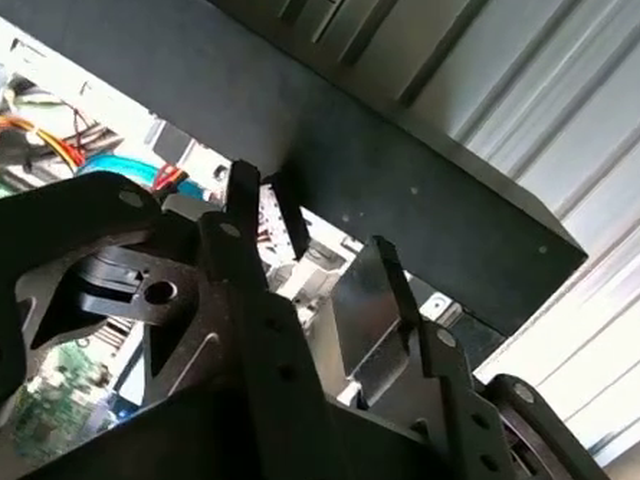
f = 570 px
Operator: how far away is the surface at (489,105) from the camera in this shot
Measure in millimetres. No need to be exact.
Robot: 334
Operator: In terms of depth, which comes first from the camera: the surface at (121,404) or the surface at (255,328)?
Robot: surface at (255,328)
Operator: How far does the camera sit from the surface at (122,112)? Measure in millimetres. No need to be exact.
Robot: 168
